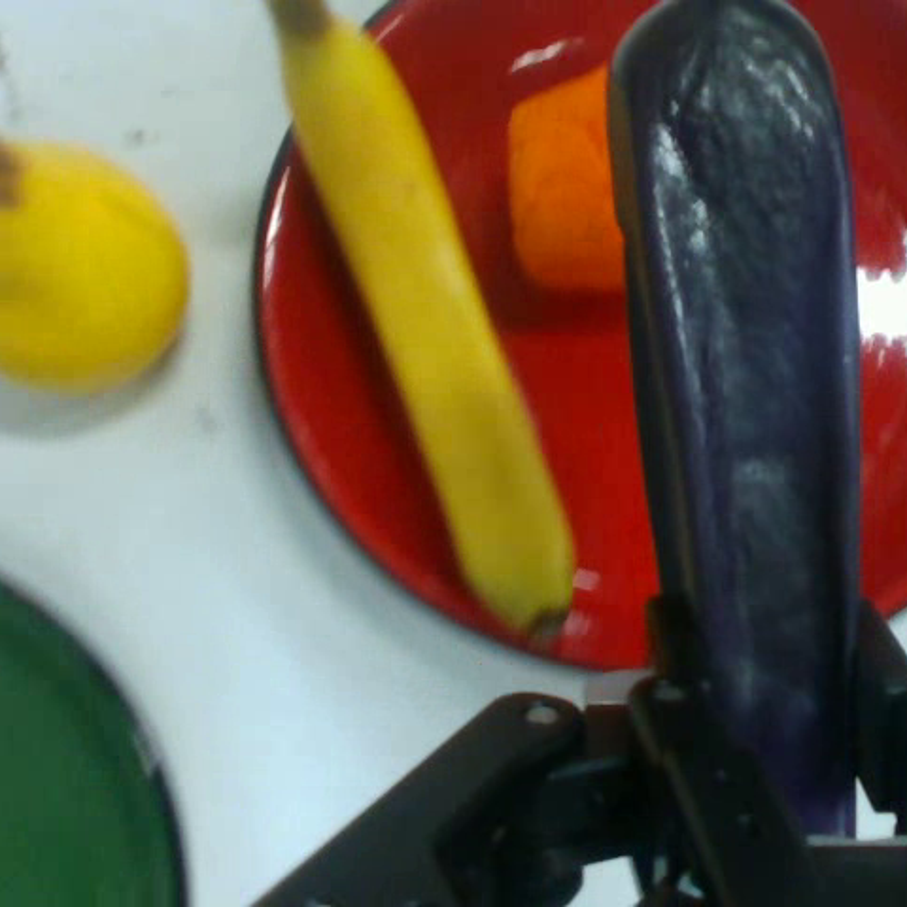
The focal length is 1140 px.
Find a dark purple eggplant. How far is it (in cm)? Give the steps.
Position in the image: (734, 206)
Endpoints: (641, 427), (857, 406)
Size in pixels = sqrt((857 - 641)^2 + (427 - 406)^2) = 217 px
Physical size: about 3.0 cm
Depth = focal length * physical size / size in pixels = 1140 * 3.0 / 217 = 15.8 cm
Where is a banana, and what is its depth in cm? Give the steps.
Position in the image: (359, 133)
Endpoints: (375, 325), (476, 287)
Size in pixels = sqrt((476 - 375)^2 + (325 - 287)^2) = 108 px
Physical size: about 3.1 cm
Depth = focal length * physical size / size in pixels = 1140 * 3.1 / 108 = 32.7 cm
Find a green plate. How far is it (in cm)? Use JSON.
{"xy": [70, 817], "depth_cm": 34.2}
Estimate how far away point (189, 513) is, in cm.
36.5
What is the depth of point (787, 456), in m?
0.15
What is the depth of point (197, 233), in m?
0.38
